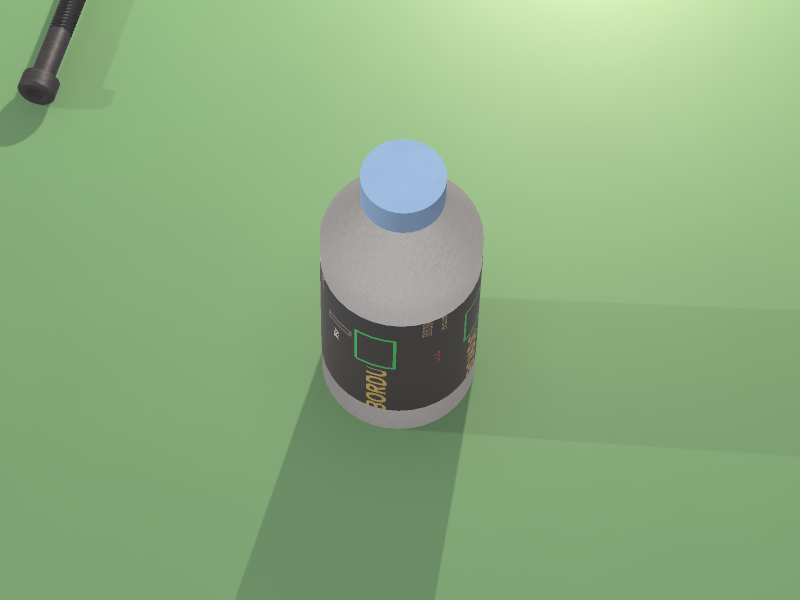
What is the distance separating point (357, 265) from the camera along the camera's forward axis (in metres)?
1.072

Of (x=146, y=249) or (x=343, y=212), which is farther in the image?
(x=146, y=249)

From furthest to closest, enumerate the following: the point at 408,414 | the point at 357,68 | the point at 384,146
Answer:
the point at 357,68, the point at 408,414, the point at 384,146

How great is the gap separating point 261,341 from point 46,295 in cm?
8.5

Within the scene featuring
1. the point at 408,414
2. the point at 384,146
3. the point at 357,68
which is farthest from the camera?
the point at 357,68

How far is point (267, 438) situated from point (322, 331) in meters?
0.048

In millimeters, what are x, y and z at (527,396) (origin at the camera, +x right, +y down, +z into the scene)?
(48, 37, 1163)

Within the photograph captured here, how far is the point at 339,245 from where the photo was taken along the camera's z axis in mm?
1077

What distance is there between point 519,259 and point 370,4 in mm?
133

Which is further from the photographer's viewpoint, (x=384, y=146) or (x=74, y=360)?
(x=74, y=360)

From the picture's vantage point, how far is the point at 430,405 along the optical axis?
3.755ft

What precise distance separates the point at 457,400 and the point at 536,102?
141 mm

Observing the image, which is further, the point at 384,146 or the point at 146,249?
the point at 146,249

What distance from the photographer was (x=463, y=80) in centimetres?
123.3

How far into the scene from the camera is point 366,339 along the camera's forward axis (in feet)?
3.610

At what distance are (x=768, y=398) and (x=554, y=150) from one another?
135 millimetres

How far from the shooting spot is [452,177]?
47.67 inches

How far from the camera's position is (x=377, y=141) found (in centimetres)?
121.8

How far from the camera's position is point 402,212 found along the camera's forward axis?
104.6 cm

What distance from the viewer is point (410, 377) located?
1120 mm

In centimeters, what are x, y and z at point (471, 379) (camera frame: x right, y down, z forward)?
(2.7, 3.0, 116.4)

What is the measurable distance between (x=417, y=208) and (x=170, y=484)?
16.6 centimetres

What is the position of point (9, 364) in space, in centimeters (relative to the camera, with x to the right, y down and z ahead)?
(-14.8, 2.4, 116.7)
